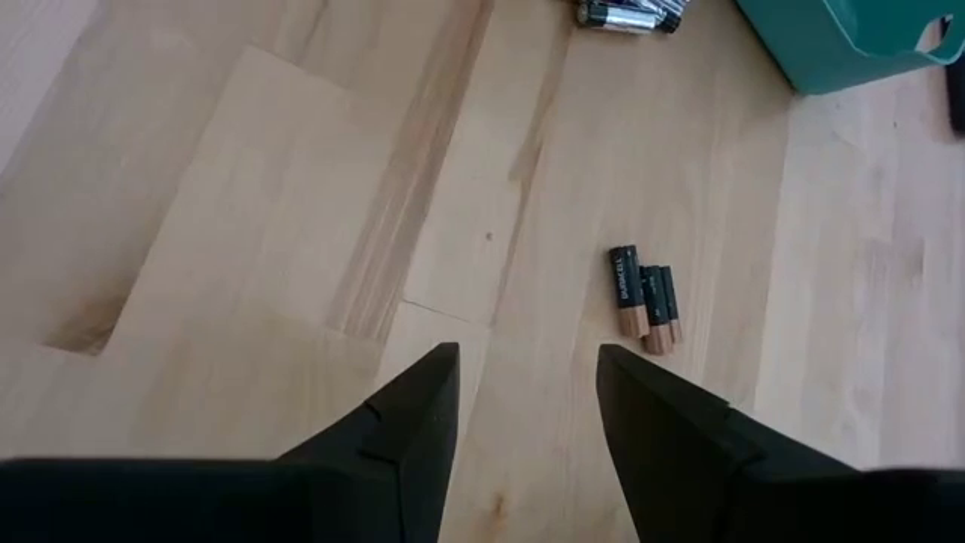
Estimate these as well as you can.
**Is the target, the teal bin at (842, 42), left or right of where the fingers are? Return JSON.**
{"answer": "right"}

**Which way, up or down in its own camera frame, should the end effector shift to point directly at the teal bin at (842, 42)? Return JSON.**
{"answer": "up"}

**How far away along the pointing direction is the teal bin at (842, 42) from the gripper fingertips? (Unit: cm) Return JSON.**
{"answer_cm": 23.9}

